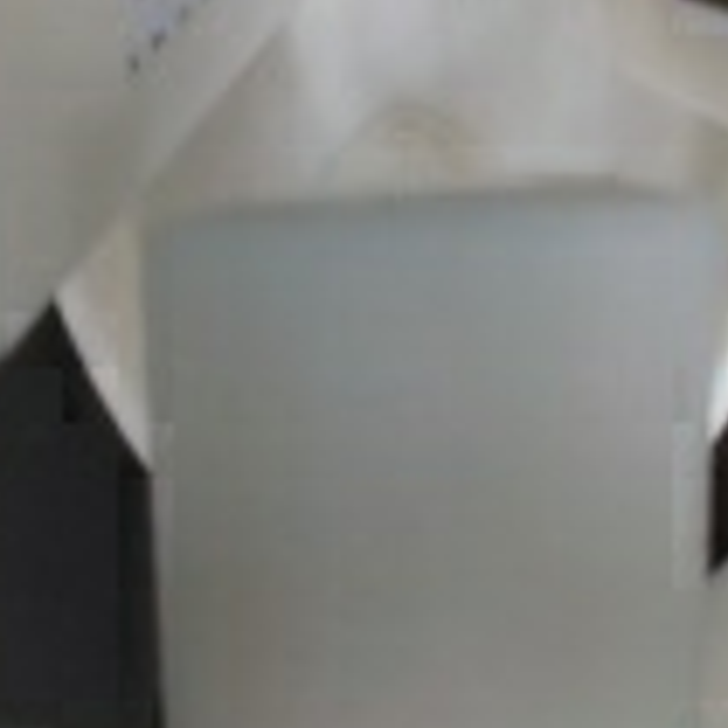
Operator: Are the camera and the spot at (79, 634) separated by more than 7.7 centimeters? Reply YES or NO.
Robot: YES
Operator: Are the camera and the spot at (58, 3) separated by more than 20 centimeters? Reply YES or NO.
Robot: NO
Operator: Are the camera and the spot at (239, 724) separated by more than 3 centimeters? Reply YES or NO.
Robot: YES
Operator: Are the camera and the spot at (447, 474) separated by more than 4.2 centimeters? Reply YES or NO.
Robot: YES
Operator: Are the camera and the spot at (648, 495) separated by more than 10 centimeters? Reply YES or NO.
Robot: NO
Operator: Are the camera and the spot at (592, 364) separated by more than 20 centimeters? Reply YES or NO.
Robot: NO
